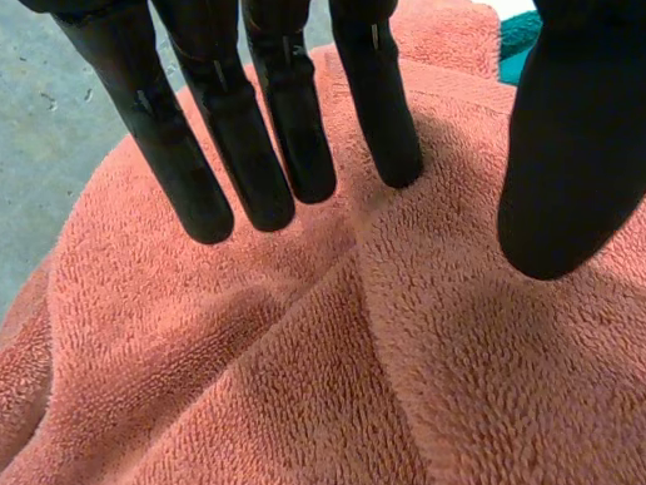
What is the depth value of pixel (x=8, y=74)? 44.3 cm.
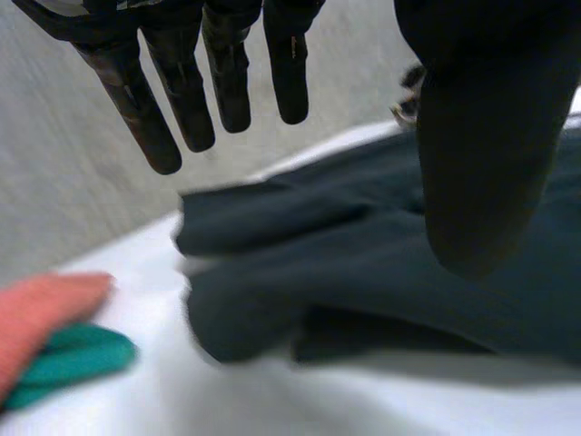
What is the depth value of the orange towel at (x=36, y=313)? 25.4 cm.
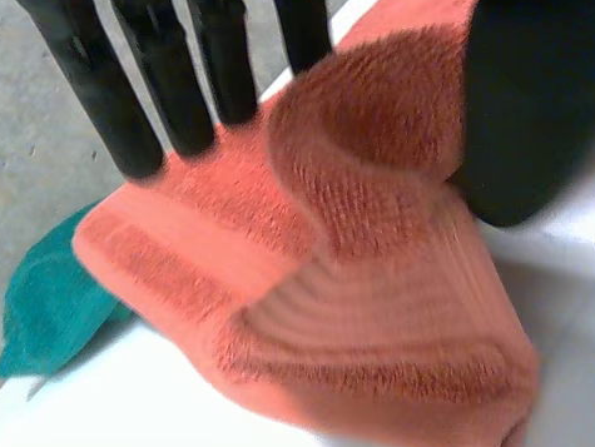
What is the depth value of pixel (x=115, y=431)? 26.4 cm.
